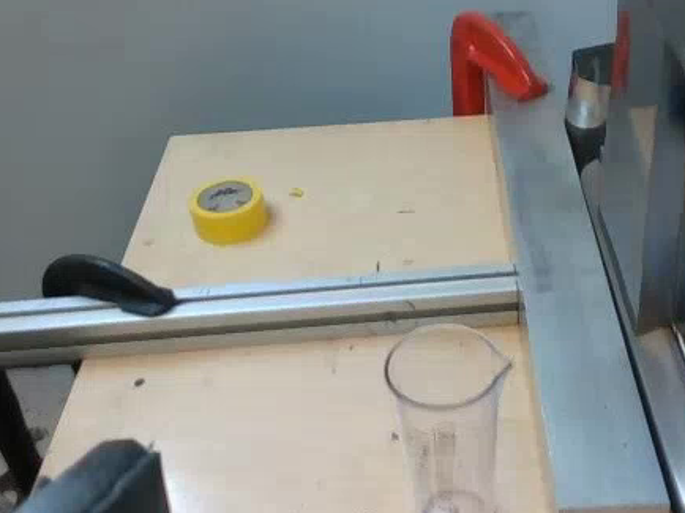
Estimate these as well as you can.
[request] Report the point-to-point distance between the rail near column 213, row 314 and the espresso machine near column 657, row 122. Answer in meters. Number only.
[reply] 0.297
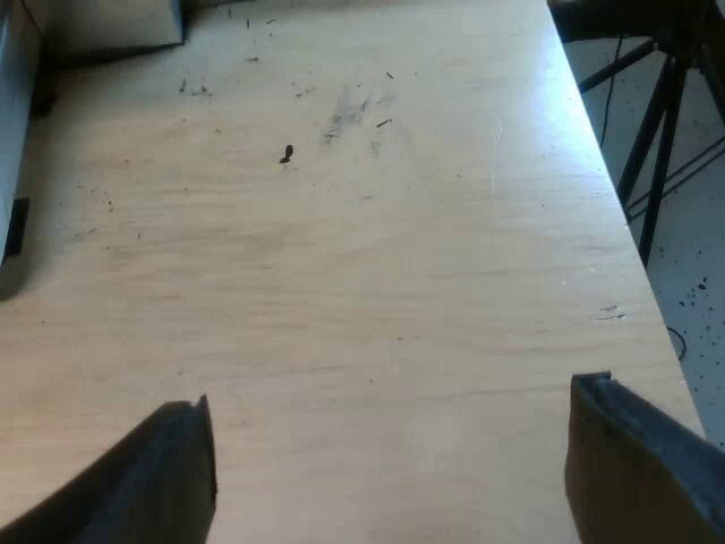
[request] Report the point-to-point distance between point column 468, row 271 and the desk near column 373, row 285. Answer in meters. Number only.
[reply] 0.046
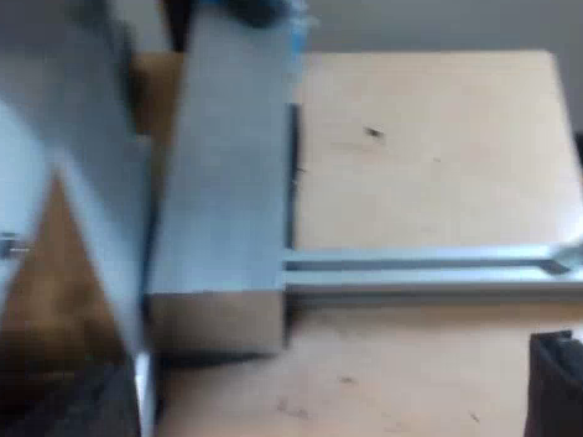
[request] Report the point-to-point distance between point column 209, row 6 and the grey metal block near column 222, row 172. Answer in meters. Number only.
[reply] 0.183
